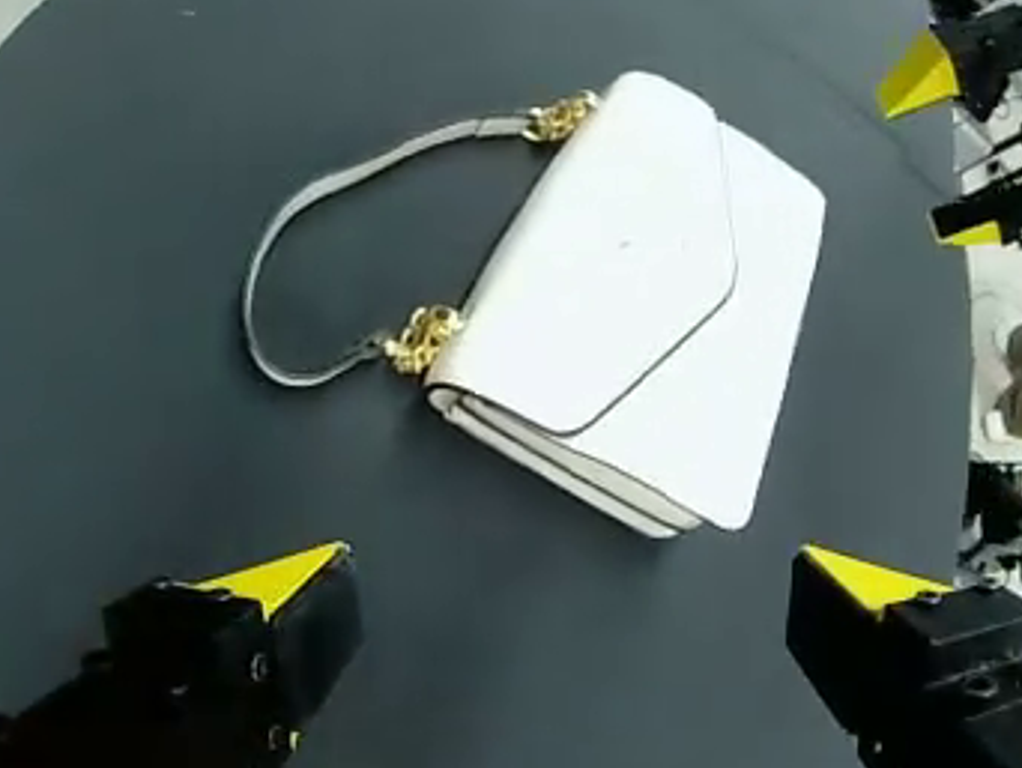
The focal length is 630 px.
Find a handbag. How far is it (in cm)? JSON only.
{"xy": [614, 354], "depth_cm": 25.2}
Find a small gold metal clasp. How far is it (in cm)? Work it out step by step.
Position in the image: (413, 348)
Edges: (392, 369), (452, 309)
Span in the image = sqrt((452 - 392)**2 + (369 - 309)**2) = 85 px
True span ~ 3.7 cm
Depth = focal length * true span / span in the image = 630 * 3.7 / 85 = 27.4 cm
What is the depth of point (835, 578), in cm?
9.7
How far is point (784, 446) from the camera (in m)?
0.351
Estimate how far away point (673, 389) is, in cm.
25.8
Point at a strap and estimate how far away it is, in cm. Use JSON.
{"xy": [548, 124], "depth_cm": 33.3}
